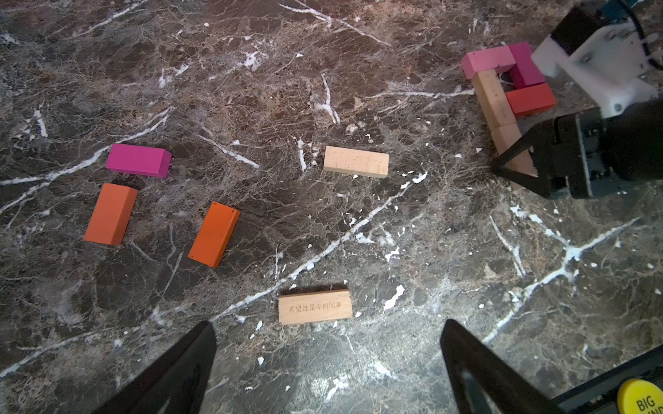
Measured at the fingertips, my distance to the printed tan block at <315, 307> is 5.9 in.
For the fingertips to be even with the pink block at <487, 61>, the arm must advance 11.3 in.
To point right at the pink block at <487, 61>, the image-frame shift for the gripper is up.
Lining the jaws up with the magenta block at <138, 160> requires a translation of 8.3 in left and 0.3 in up.
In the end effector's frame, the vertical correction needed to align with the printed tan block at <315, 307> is 4.3 in down.
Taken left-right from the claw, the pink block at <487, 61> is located 8.4 in right.
